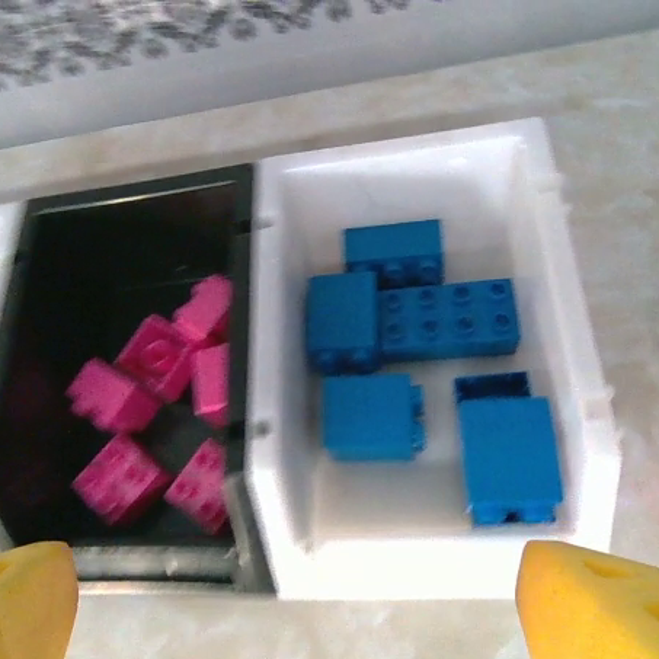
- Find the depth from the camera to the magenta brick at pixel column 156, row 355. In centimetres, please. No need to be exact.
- Around 30 centimetres.
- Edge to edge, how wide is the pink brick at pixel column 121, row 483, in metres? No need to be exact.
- Around 0.04 metres.
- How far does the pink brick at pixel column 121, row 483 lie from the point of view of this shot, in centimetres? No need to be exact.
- Around 27 centimetres.
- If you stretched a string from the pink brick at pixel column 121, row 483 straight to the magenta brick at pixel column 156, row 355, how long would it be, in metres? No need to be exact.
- Around 0.07 metres.
